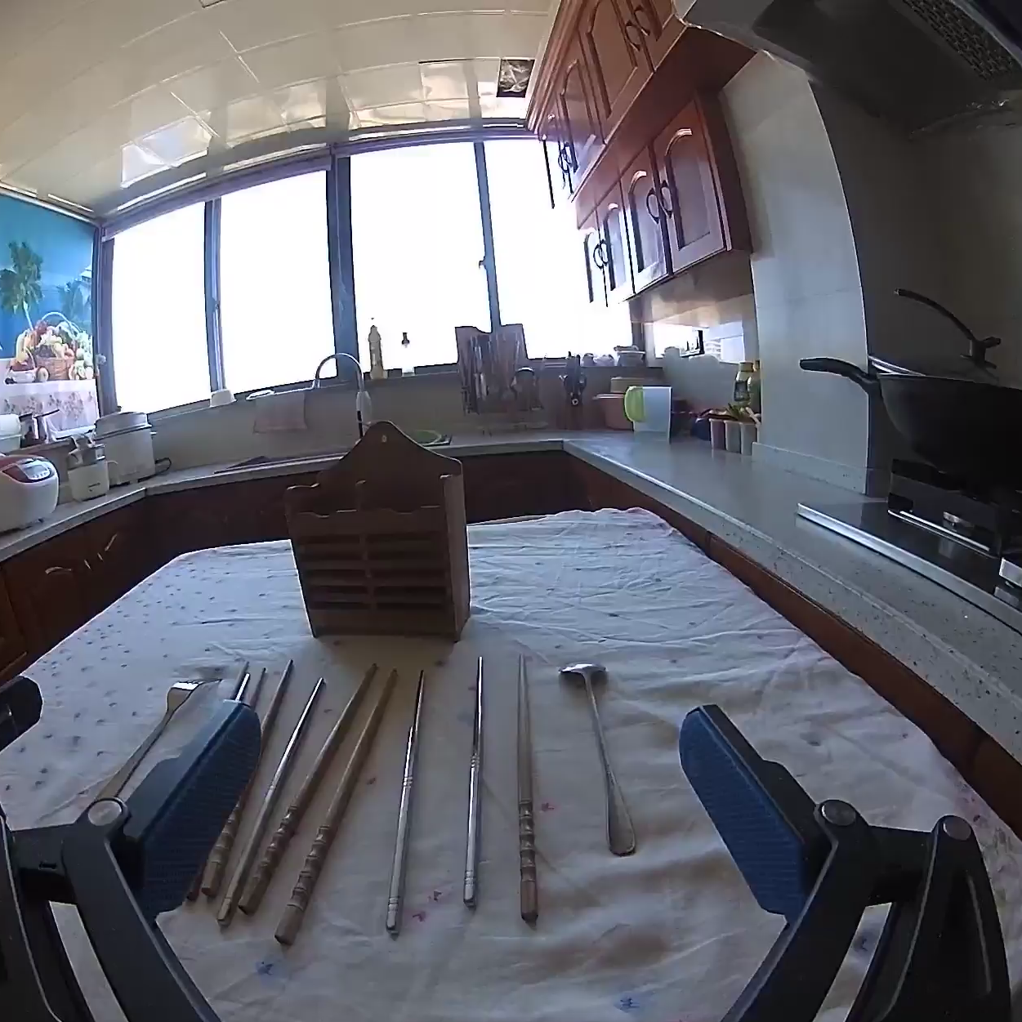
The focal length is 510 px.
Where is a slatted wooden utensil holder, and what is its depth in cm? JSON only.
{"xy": [377, 533], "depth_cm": 41.1}
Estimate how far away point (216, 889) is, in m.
0.181
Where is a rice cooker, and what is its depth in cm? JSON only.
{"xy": [122, 433], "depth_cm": 166.5}
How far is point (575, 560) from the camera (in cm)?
59.6
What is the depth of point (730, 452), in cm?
105.1
